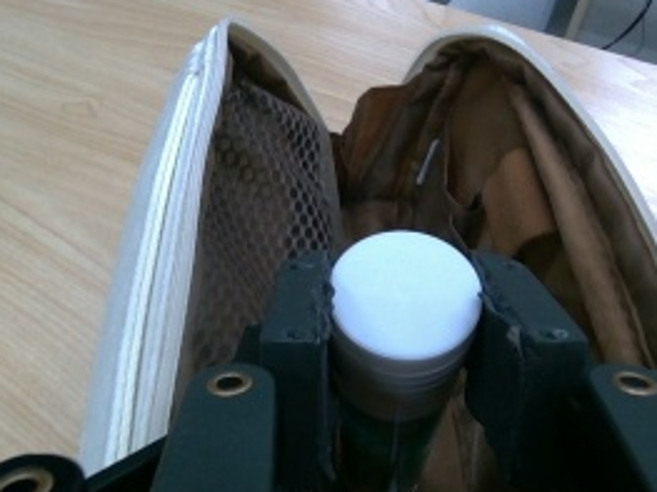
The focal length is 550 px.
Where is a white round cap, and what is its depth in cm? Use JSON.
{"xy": [405, 293], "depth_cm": 9.2}
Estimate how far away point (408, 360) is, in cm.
8.4
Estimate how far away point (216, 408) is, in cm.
6.5
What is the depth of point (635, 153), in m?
0.272
